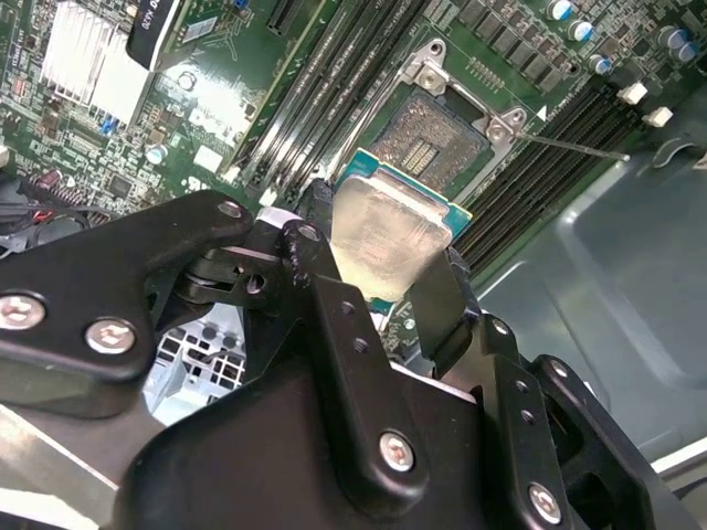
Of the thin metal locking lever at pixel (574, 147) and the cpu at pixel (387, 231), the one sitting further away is the thin metal locking lever.
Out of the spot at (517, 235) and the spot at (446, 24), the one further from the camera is the spot at (517, 235).
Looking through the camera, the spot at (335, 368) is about 71 mm away.
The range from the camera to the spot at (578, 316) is 216 mm.
